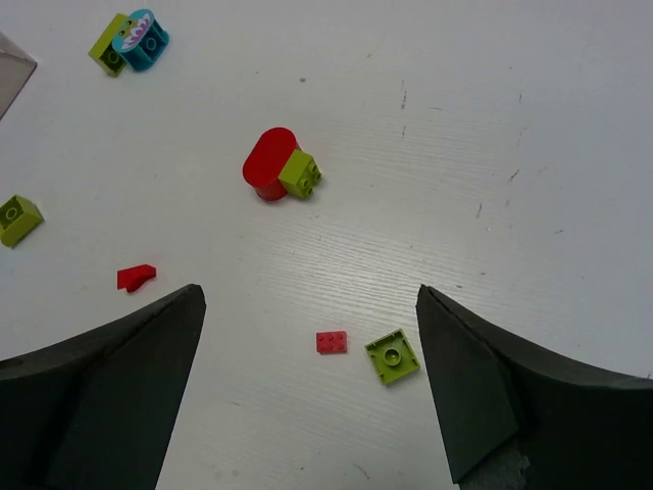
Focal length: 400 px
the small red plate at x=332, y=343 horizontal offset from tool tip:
Right: 10 mm.
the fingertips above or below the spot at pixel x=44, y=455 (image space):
Above.
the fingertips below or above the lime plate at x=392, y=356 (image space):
Above.
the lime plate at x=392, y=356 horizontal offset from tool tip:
Right: 57 mm.
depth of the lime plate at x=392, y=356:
311 mm.
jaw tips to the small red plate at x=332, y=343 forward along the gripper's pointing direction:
66 mm.
